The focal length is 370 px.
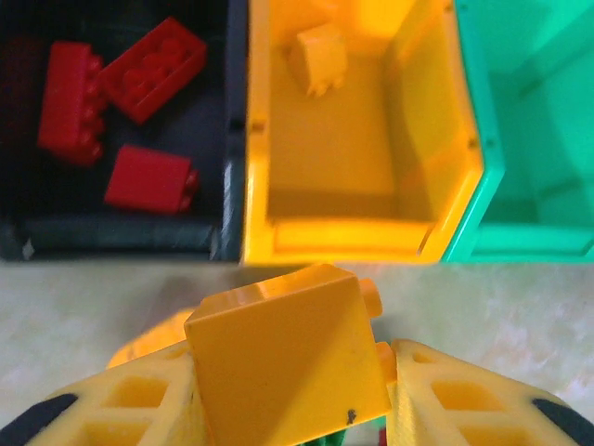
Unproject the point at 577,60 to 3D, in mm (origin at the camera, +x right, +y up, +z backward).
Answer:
(200, 115, -257)

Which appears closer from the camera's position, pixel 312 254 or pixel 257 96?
pixel 257 96

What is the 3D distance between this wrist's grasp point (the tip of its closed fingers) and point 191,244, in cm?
11.5

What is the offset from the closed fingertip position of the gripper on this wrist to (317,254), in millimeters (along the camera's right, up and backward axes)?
(11, 12, -112)

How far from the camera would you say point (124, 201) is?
194mm

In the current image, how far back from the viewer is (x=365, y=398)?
78 mm

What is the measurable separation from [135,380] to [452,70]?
213 mm

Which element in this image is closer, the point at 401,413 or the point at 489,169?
the point at 401,413

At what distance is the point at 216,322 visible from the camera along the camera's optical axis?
7.6 cm

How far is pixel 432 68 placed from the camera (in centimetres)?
21.9

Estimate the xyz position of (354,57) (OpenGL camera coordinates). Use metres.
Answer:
(0.044, 0.128, -0.282)

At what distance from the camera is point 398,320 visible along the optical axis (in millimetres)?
244

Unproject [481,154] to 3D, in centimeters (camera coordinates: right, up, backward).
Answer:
(9.7, 3.6, -19.2)

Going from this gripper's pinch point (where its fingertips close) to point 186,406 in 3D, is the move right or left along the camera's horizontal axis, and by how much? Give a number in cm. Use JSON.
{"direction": "left", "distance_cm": 1.9}

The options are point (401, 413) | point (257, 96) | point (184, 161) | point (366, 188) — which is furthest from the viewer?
point (366, 188)

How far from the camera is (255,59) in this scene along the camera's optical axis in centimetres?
17.8

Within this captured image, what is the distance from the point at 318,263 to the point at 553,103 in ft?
0.730

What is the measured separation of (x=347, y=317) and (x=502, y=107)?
0.983 ft

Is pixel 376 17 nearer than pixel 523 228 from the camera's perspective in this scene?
No

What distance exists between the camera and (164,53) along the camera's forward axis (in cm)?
23.1

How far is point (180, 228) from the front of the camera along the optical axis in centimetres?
18.7

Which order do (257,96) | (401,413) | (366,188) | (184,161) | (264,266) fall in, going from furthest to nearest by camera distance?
(366,188)
(264,266)
(184,161)
(257,96)
(401,413)

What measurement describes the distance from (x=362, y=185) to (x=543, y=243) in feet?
0.403

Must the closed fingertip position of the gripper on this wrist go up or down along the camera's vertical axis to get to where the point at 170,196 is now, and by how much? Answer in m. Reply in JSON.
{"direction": "up", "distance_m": 0.044}

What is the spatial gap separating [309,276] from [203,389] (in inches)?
1.48

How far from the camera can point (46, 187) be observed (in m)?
0.204

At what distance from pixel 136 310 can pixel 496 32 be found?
0.314 m
